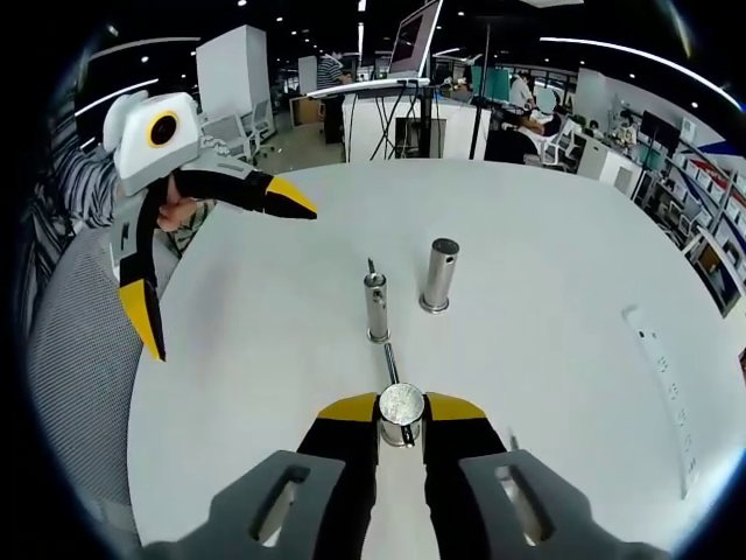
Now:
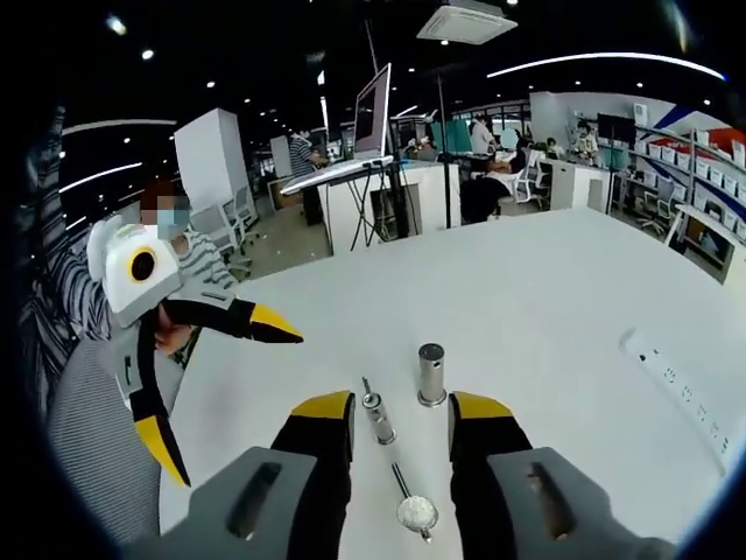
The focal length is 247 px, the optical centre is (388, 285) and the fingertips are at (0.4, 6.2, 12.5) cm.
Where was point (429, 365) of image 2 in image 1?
[441, 260]
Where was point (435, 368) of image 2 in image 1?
[446, 264]
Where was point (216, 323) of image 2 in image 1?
[227, 195]
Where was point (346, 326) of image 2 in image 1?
[356, 221]
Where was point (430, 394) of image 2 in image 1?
[433, 299]
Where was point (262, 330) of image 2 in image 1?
[276, 203]
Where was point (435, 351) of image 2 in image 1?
[450, 246]
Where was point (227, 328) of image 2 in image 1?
[238, 201]
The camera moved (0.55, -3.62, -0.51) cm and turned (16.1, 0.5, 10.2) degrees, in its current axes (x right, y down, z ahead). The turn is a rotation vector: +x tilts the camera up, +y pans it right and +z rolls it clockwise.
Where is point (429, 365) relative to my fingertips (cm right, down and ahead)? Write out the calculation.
In image 1: (441, 260)
Lens distortion: too large to triangulate
Depth ~ 17.6 cm
Right of the camera ~ 3.1 cm
Down from the camera ~ 6.0 cm
Offset = (right, down, depth) - fingertips = (3.1, 6.0, 17.6) - (0.4, 6.2, 12.5) = (2.7, -0.2, 5.1) cm
Would the fingertips close on that exact spot? no
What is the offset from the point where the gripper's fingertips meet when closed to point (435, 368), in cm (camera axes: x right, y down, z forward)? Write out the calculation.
In image 1: (446, 264)
Lens distortion: too large to triangulate
Depth ~ 17.7 cm
Right of the camera ~ 3.6 cm
Down from the camera ~ 6.3 cm
Offset = (right, down, depth) - fingertips = (3.6, 6.3, 17.7) - (0.4, 6.2, 12.5) = (3.2, 0.1, 5.2) cm
Would the fingertips close on that exact spot? no
